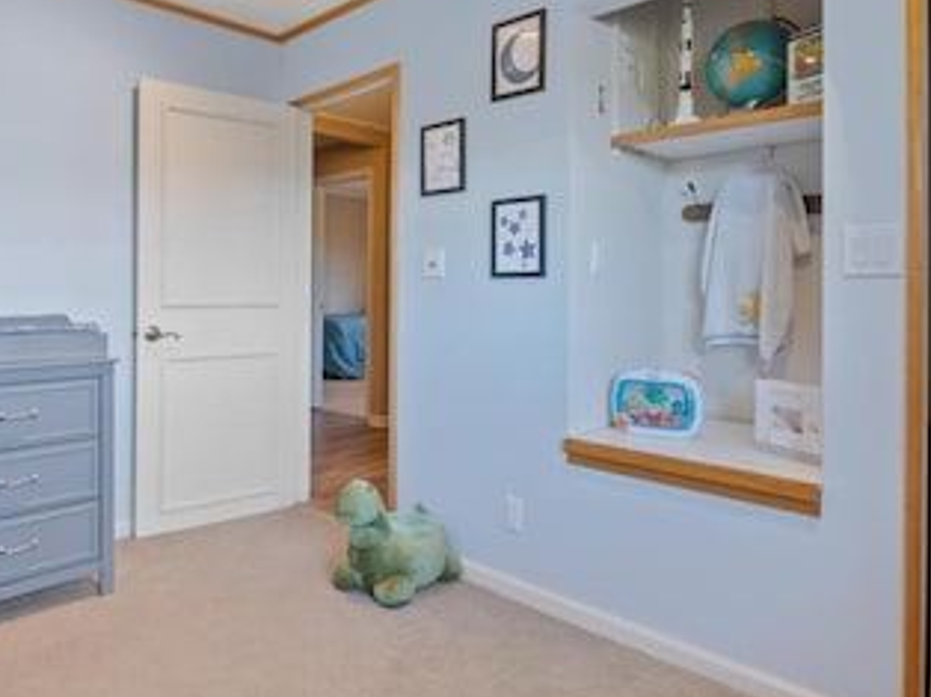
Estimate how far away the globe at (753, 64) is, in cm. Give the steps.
Endpoints: (747, 20), (747, 109)
Real size ≈ 27.8 cm
Size in the image = 109 - 20 = 89 px
Focal length ≈ 720 px
Distance from the camera = focal length × real size / size in the image = 720 × 27.8 / 89 = 224.9 cm
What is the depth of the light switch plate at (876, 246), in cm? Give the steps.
Endpoints: (841, 250), (902, 250)
Real size ≈ 14.8 cm
Size in the image = 902 - 841 = 61 px
Distance from the camera = focal length × real size / size in the image = 720 × 14.8 / 61 = 174.7 cm
